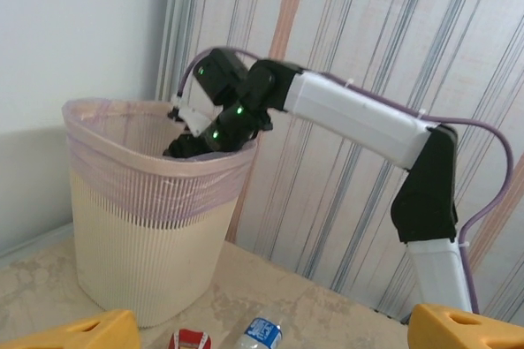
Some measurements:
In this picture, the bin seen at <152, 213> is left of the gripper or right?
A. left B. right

A. left

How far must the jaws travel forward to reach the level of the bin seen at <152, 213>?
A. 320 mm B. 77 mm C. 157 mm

A. 320 mm

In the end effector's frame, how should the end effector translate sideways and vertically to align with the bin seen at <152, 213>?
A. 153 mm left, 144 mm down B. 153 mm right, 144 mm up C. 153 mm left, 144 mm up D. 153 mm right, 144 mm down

A. 153 mm left, 144 mm down

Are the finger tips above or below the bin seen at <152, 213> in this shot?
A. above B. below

B. below

